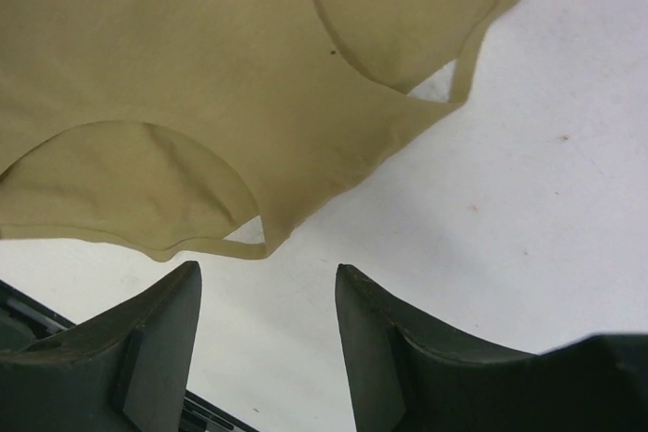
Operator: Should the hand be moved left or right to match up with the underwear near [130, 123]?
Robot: left
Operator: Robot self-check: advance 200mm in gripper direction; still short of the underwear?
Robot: no
